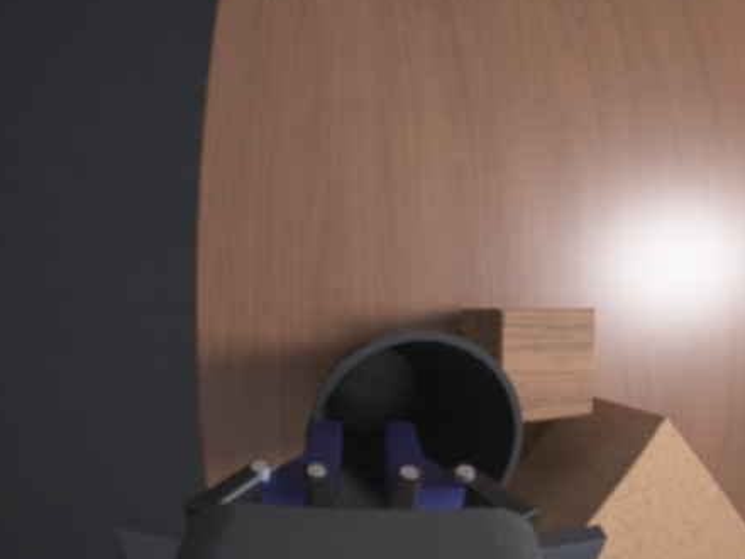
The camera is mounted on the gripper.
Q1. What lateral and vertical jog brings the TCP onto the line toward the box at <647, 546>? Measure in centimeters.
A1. right: 14.4 centimetres / down: 9.5 centimetres

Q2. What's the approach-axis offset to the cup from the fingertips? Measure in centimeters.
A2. approximately 8.4 centimetres

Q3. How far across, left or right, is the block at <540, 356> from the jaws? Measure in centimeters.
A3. right: 8.3 centimetres

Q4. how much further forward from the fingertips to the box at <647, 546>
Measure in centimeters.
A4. approximately 1.2 centimetres

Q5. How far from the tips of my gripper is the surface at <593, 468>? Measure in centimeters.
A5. approximately 13.8 centimetres

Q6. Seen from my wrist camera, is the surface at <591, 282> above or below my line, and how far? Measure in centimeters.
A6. up: 0.8 centimetres

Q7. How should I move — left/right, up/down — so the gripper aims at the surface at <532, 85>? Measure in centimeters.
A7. right: 10.9 centimetres / up: 13.1 centimetres

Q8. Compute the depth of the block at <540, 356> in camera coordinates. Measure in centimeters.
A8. approximately 20.7 centimetres

